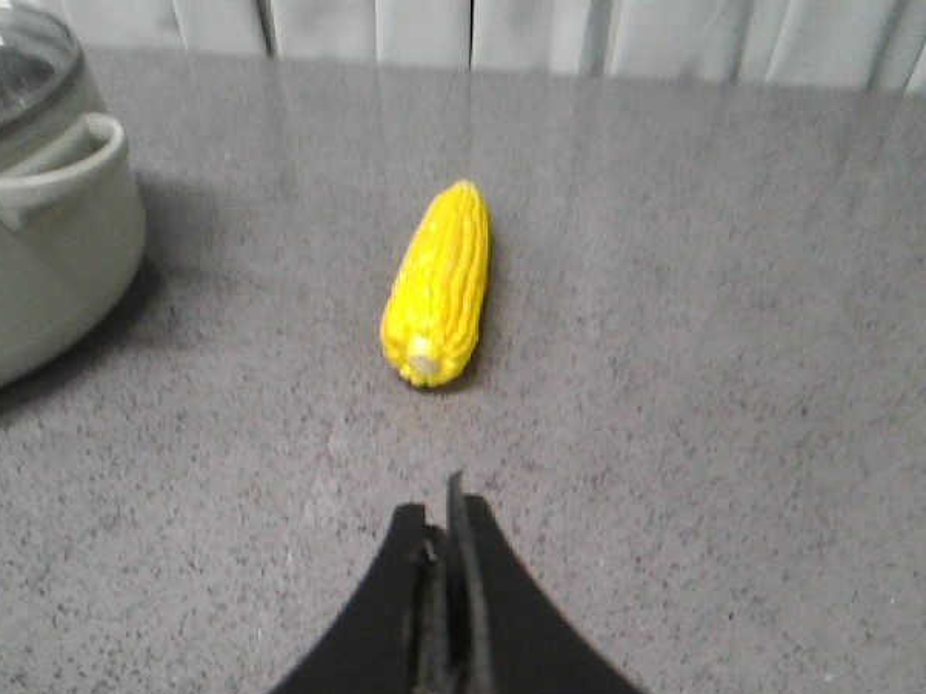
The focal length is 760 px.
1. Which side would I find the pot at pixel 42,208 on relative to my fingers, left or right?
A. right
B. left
B. left
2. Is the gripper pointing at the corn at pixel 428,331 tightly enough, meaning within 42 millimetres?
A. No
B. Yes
A. No
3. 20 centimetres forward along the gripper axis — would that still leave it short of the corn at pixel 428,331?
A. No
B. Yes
B. Yes
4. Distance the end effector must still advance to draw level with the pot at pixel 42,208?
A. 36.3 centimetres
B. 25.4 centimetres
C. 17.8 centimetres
B. 25.4 centimetres
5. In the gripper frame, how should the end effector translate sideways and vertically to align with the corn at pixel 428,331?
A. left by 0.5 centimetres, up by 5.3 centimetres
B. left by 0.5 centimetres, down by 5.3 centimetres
B. left by 0.5 centimetres, down by 5.3 centimetres
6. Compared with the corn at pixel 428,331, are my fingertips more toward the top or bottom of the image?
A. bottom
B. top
A. bottom
